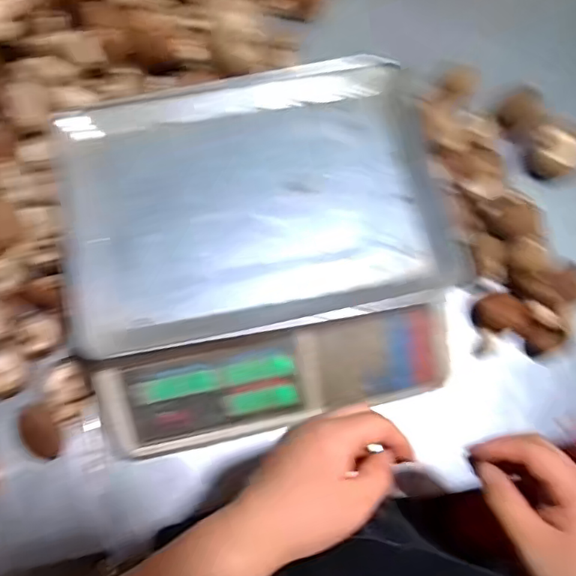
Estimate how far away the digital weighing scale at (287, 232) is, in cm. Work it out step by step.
Endpoints: (64, 299), (449, 210)
Actual size ≈ 37.5 cm
Apparent size = sqrt((449 - 64)^2 + (299 - 210)^2) = 395 px
Focal length ≈ 560 px
Depth = focal length * actual size / apparent size = 560 * 37.5 / 395 = 53.2 cm
